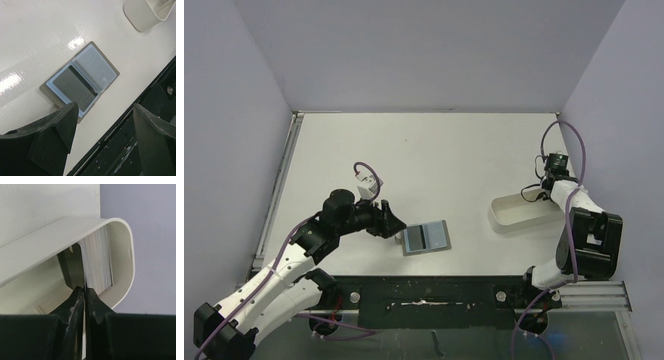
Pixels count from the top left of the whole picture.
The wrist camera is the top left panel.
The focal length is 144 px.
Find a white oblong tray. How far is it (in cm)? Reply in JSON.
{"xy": [145, 16], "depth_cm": 38.2}
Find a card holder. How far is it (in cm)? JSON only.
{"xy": [95, 67], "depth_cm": 31.7}
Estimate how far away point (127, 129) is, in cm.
36.2
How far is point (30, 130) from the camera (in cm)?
7.7
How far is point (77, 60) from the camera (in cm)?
29.9
